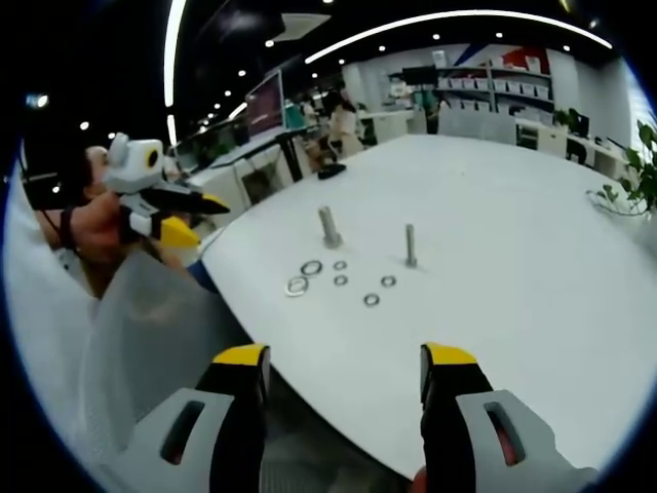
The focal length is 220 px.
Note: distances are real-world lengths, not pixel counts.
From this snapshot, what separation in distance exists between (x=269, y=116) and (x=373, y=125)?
8.902ft

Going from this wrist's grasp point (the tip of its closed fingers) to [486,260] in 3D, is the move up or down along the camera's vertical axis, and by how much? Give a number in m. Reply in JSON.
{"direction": "up", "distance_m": 0.049}

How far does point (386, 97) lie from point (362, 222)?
14.154 ft

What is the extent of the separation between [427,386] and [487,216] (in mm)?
368

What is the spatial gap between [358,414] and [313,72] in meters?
4.92

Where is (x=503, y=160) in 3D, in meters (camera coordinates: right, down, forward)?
(0.577, -0.313, 0.541)

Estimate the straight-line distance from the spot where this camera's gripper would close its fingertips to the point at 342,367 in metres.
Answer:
0.09

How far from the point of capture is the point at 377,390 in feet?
0.55

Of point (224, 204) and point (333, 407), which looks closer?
point (333, 407)

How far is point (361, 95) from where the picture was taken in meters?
3.65

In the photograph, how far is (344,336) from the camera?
0.733ft

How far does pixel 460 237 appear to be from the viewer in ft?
0.99

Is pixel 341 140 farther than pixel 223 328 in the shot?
Yes

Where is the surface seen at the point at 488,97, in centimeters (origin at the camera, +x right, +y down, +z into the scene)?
(276.7, -281.6, 247.6)

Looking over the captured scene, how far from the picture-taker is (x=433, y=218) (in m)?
0.36

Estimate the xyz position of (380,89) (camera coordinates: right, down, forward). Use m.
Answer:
(0.861, -3.179, 3.377)

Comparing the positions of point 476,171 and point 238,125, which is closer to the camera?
point 476,171

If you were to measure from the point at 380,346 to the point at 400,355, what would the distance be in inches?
0.94

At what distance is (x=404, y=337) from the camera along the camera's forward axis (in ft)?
0.67

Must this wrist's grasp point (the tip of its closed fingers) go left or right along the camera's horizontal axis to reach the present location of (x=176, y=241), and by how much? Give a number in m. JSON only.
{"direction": "left", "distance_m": 0.169}

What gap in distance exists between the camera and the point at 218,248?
1.539 feet

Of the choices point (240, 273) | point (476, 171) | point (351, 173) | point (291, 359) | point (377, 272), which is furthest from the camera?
point (351, 173)

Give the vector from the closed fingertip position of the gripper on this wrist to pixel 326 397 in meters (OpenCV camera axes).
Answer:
(-0.013, 0.075, 0.045)

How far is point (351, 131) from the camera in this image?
2031 millimetres

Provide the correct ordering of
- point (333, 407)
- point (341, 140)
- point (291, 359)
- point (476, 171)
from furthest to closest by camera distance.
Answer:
point (341, 140)
point (476, 171)
point (291, 359)
point (333, 407)

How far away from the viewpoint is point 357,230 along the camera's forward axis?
15.09 inches

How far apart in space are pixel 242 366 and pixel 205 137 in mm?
5077
